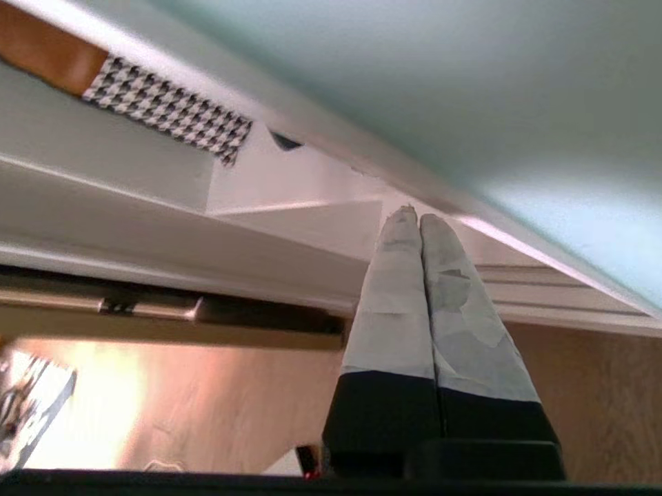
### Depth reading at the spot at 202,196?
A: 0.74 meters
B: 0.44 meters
A

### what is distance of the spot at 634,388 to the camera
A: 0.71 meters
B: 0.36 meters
A

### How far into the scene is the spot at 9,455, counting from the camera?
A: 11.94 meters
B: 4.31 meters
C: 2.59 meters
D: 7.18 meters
C

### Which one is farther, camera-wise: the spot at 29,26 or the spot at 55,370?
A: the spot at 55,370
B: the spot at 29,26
A

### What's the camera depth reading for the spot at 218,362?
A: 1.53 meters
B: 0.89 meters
A

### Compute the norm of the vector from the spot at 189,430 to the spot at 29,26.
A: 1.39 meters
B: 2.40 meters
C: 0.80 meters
A

